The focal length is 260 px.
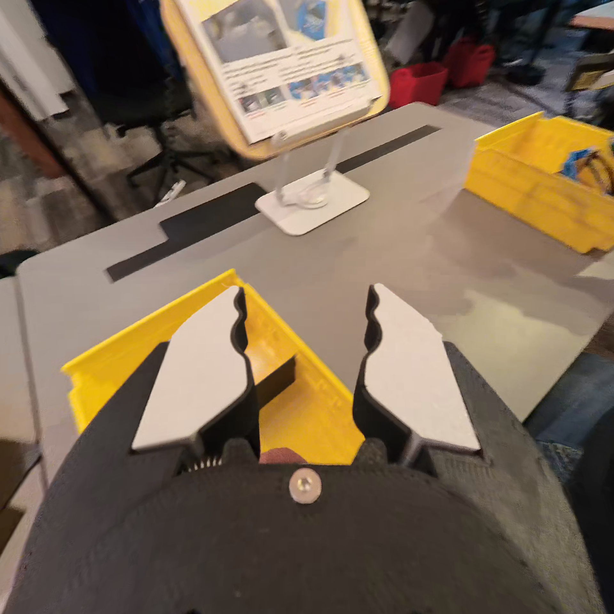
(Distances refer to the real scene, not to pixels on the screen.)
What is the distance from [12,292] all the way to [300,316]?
1.781 feet

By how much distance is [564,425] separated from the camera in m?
0.330

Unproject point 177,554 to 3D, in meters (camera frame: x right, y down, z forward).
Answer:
(-0.020, 0.039, 0.041)

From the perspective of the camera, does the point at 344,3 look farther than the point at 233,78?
Yes

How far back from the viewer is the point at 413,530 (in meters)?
0.043

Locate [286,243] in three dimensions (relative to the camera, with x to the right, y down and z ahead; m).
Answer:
(-0.042, -0.128, 0.519)

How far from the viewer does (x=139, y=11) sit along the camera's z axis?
1.434m

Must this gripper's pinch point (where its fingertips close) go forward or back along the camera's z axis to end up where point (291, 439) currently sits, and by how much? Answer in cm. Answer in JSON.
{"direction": "forward", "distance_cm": 17.4}

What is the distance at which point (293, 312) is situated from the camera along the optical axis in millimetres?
426

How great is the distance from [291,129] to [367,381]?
1.452ft

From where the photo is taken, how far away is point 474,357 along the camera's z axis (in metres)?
0.367

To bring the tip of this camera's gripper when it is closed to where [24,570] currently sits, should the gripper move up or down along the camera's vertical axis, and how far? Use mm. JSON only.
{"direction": "down", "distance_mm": 55}

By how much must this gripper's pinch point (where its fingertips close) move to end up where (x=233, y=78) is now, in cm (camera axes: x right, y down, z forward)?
(-10.9, -32.7, 23.8)

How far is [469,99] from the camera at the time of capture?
2624 mm

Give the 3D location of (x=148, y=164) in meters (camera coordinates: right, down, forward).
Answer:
(-1.102, -0.995, 1.795)

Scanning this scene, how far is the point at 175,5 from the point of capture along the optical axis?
1.137 ft

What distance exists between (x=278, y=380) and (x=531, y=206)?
0.570 metres

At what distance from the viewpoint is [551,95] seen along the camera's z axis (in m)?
2.593

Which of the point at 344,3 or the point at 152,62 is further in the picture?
the point at 152,62

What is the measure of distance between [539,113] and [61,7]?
2181 millimetres

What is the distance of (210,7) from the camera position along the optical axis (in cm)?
36.3

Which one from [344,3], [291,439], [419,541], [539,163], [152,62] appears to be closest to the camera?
[419,541]

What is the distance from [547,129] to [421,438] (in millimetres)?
827

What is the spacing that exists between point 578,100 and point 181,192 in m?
3.798

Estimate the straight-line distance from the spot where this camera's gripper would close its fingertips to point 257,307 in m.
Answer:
0.197

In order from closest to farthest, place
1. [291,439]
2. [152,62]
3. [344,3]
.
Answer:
[291,439] → [344,3] → [152,62]

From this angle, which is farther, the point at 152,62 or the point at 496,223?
the point at 152,62
